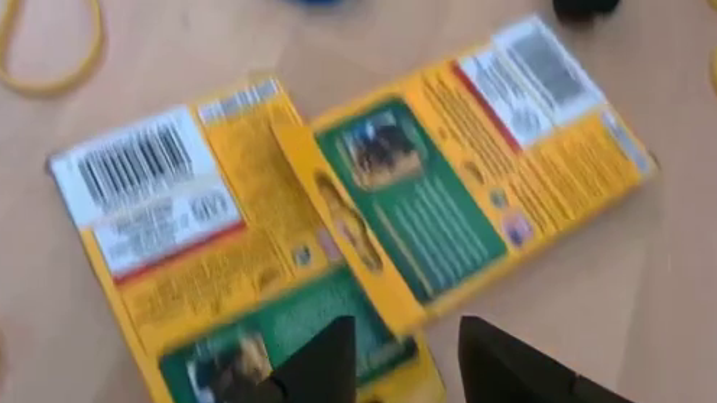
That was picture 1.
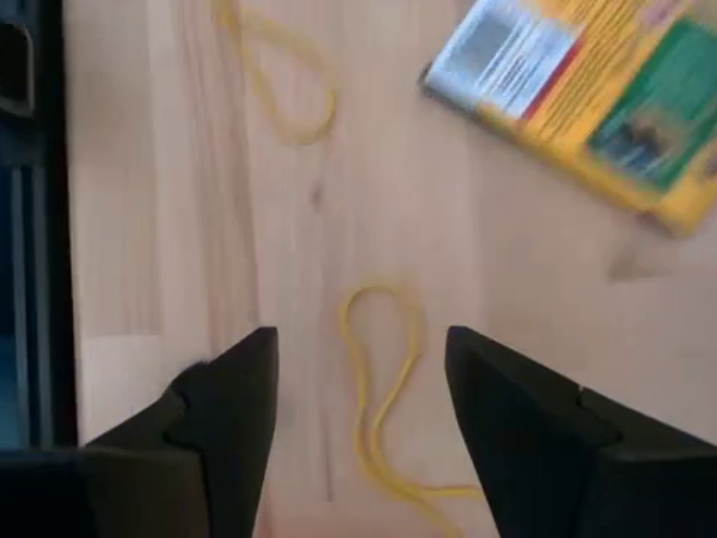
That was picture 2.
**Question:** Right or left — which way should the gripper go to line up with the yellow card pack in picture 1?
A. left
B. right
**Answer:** A.

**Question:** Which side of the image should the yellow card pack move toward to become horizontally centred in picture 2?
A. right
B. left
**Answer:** B.

